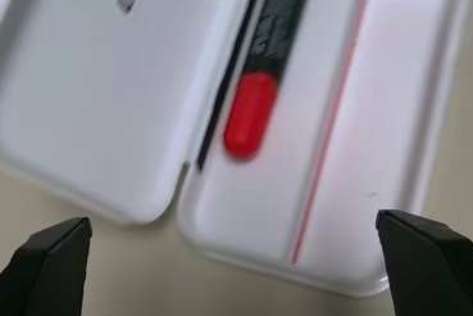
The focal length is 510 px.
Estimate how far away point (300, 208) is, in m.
0.20
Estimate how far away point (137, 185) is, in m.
0.20
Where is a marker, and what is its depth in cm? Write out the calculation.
Position in the image: (276, 30)
Edge pixels: (257, 24), (295, 35)
Size in pixels = √((295 − 257)² + (35 − 24)²) = 40 px
True size ≈ 1.7 cm
Distance = focal length × true size ÷ size in pixels = 510 × 1.7 ÷ 40 = 21.7 cm
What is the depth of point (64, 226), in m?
0.12
